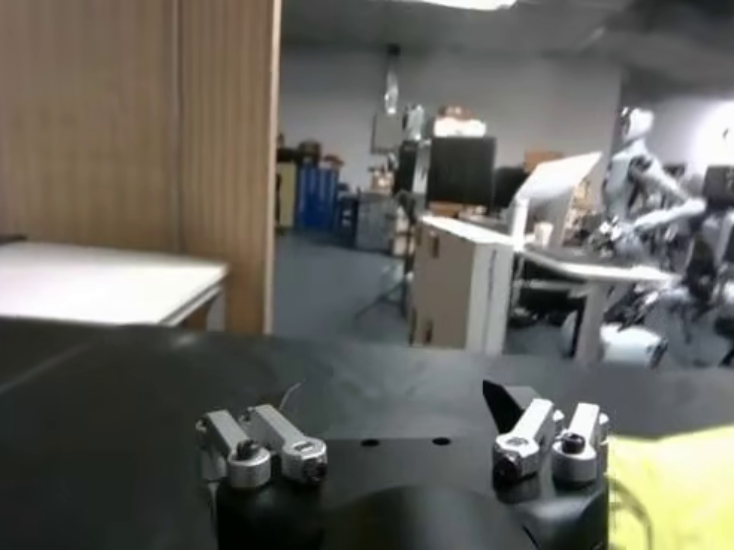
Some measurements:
For my depth test, please say which of point (207, 206) and point (543, 378) is the farther object.
point (207, 206)

Where along the depth axis is point (375, 91), counting from the camera?
5.98 meters

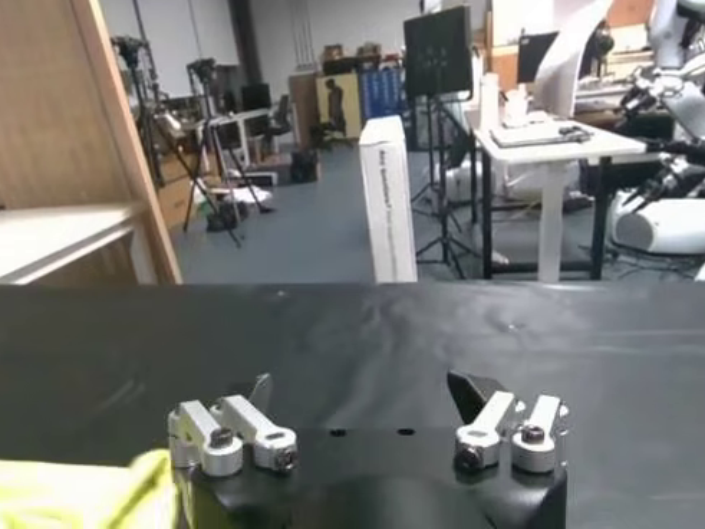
For my depth test, please say which of point (659, 180) and point (341, 95) is the farther object.
point (341, 95)

Where along the depth axis is point (5, 304), counting from the camera?
0.69 meters

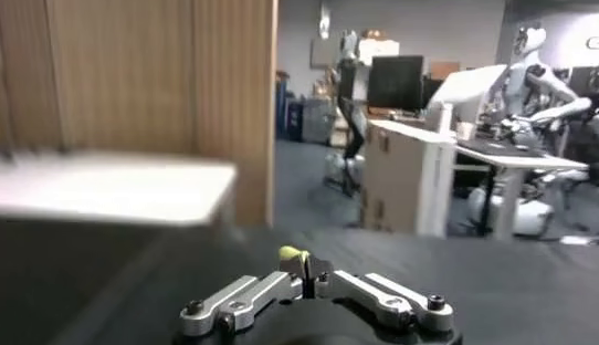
For my depth test, please say which of point (205, 31) and point (316, 22) is the farther object.
point (316, 22)

Where along the depth axis is point (591, 301), counting from the camera?
0.51 meters

